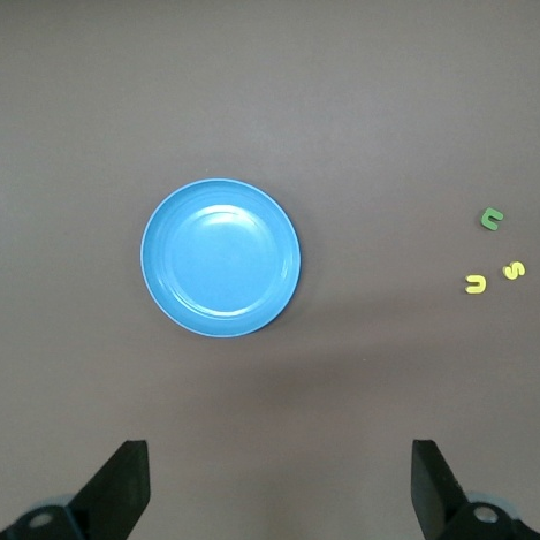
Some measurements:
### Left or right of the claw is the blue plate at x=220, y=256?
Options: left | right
left

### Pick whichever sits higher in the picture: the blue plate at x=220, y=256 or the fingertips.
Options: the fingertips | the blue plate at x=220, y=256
the blue plate at x=220, y=256

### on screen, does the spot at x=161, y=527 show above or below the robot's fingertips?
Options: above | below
below

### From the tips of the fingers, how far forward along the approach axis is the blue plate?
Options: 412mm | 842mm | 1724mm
412mm

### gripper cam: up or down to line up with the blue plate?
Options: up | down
up

